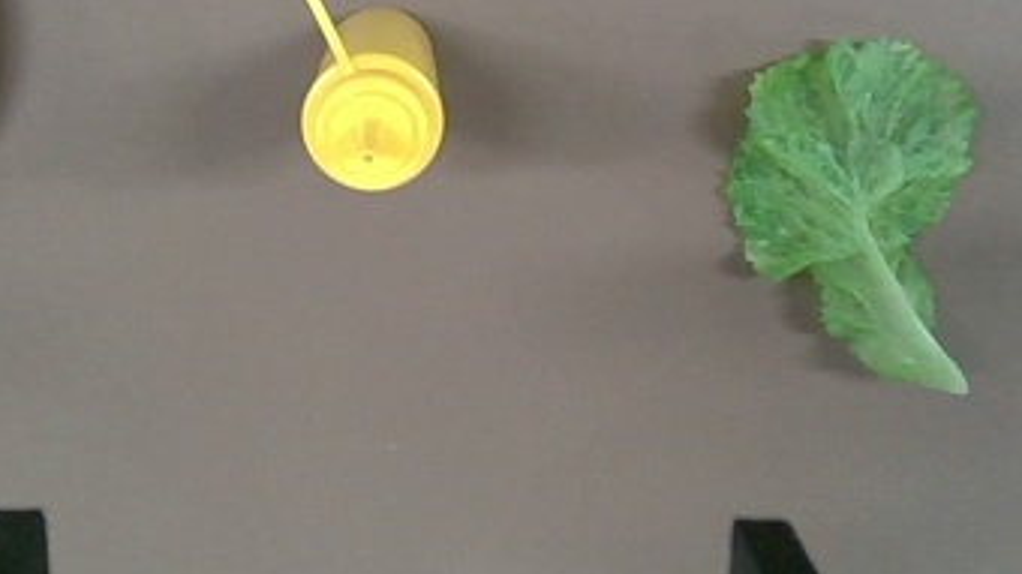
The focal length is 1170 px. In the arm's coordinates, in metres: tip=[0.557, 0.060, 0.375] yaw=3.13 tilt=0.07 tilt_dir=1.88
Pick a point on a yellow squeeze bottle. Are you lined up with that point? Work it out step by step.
Yellow squeeze bottle: at (371, 109)
Going straight down, the gripper lands at: (421, 176)
Error right in the image ≈ -0.015 m
Error up in the image ≈ 0.024 m
Image right, in the arm's axes = (cos(yaw), sin(yaw)) = (cos(3.13), sin(3.13)) = (-1.000, 0.012)
Image up, in the arm's axes = (-sin(yaw), cos(yaw)) = (-0.012, -1.000)
Move = error right × image right + error up × image up = -0.015 × (-1.000, 0.012) + 0.024 × (-0.012, -1.000) = (0.015, -0.024) m
Target = tip + move = (0.557, 0.060) + (0.015, -0.024) = (0.572, 0.036) m
Distance to move = √(0.015² + (-0.024)²) = 0.028 m
Lined up (within 0.02 m)? 0.028 ≥ 0.02, so no
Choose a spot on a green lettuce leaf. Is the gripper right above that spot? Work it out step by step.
Green lettuce leaf: at (852, 154)
Going straight down, the gripper lands at: (421, 176)
Error right in the image ≈ 0.191 m
Error up in the image ≈ -0.025 m
Image right, in the arm's axes = (cos(yaw), sin(yaw)) = (cos(3.13), sin(3.13)) = (-1.000, 0.012)
Image up, in the arm's axes = (-sin(yaw), cos(yaw)) = (-0.012, -1.000)
Move = error right × image right + error up × image up = 0.191 × (-1.000, 0.012) + (-0.025) × (-0.012, -1.000) = (-0.191, 0.027) m
Target = tip + move = (0.557, 0.060) + (-0.191, 0.027) = (0.366, 0.087) m
Distance to move = √((-0.191)² + 0.027²) = 0.193 m
Lined up (within 0.02 m)? 0.193 ≥ 0.02, so no
